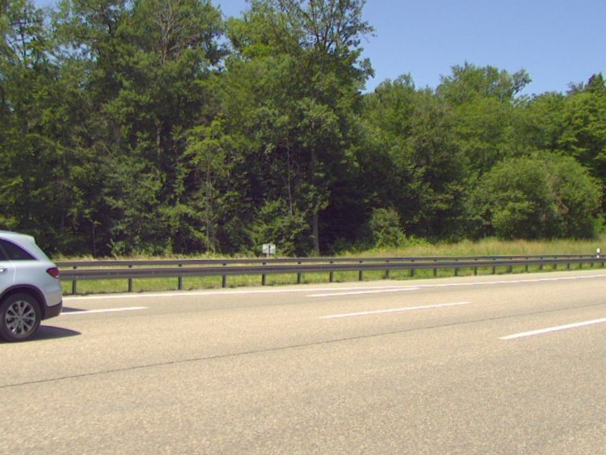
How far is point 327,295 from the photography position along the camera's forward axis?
65.6 feet

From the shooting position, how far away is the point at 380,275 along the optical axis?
31949 millimetres

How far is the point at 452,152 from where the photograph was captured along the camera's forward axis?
227 feet

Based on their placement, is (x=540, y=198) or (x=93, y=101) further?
(x=540, y=198)

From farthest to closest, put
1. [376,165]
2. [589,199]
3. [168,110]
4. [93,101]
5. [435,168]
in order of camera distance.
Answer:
[589,199] > [435,168] > [376,165] > [168,110] > [93,101]

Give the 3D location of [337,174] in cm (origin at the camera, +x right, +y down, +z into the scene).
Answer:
(264, -416, 5825)

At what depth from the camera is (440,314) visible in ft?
49.6

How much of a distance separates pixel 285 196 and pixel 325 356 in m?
50.7

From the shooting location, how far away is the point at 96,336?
34.2 ft

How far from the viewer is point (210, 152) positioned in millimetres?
57779

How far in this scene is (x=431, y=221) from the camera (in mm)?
67020

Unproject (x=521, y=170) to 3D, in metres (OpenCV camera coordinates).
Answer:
(22.45, -5.67, 78.32)

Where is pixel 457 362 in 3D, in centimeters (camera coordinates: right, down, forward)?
(188, 163, 913)

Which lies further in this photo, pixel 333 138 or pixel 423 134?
pixel 423 134

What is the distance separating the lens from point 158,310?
14.5 meters

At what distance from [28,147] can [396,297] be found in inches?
1636

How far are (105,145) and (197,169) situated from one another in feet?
26.4

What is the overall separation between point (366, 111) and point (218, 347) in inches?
2618

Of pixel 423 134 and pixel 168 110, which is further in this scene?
pixel 423 134

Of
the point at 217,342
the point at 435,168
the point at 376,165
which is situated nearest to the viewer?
the point at 217,342

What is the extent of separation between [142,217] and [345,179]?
18076 mm

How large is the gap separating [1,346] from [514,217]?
73.3 metres

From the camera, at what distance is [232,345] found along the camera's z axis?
9800 mm
